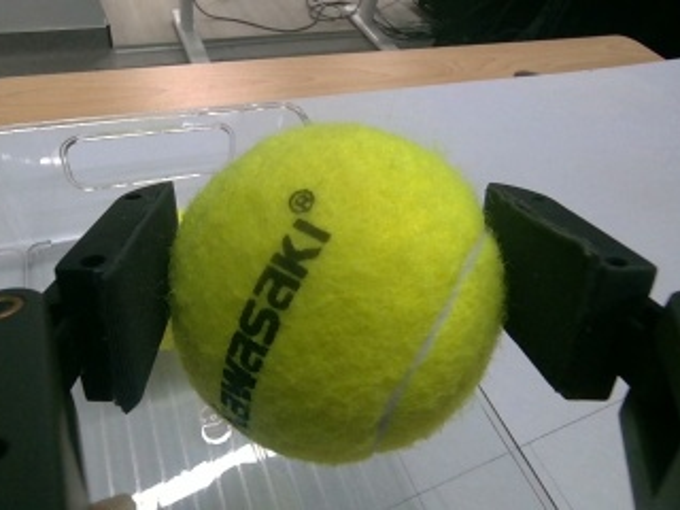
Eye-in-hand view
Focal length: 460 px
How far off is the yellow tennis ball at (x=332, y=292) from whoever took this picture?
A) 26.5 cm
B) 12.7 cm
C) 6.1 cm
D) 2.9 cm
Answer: C
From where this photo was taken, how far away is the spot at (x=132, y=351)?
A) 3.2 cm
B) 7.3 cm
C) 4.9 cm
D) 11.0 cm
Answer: B
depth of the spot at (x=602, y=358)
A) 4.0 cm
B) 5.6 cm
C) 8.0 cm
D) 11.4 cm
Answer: C
